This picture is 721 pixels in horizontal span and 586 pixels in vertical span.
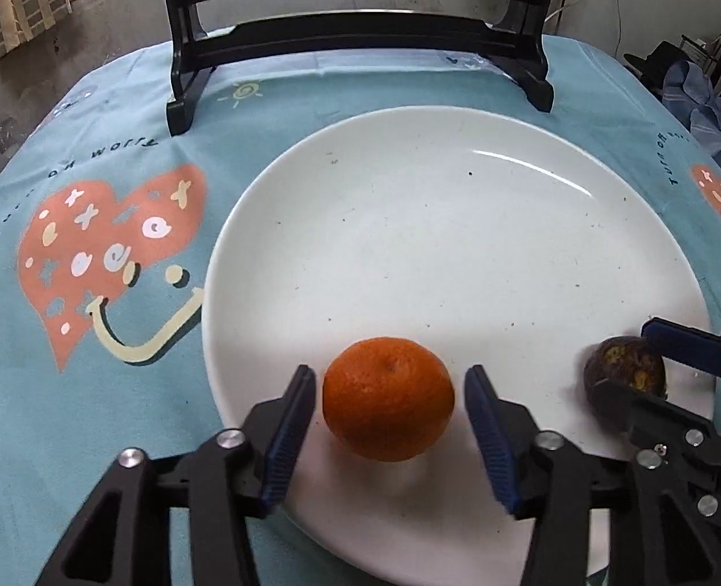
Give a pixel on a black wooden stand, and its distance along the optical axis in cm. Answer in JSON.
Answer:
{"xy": [360, 38], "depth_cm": 26.7}

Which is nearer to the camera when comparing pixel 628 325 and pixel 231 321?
pixel 231 321

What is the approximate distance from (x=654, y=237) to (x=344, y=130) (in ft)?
0.668

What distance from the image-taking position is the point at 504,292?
165mm

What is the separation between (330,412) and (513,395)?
0.082 metres

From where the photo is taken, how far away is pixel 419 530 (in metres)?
0.103

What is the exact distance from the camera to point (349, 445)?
105 mm

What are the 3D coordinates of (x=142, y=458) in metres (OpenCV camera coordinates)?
(-0.053, 0.040, 0.067)

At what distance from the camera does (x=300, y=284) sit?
0.162 m

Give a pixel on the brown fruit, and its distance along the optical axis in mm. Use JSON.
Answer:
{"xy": [624, 371], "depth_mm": 115}

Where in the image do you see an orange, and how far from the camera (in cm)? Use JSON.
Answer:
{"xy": [389, 398], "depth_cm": 10.0}

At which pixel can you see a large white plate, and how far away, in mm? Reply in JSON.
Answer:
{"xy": [446, 193], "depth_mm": 198}

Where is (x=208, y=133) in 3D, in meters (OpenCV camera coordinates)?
(-0.117, -0.118, 0.230)

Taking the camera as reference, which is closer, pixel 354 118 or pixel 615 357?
pixel 615 357

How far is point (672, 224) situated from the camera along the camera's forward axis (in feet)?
0.642

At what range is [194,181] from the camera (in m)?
0.198

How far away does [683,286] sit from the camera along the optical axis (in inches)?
5.54

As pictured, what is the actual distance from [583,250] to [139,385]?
0.249m

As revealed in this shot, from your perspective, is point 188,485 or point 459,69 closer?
point 188,485

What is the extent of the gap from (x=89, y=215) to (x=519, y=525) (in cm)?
28.7

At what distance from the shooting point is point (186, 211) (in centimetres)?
18.8
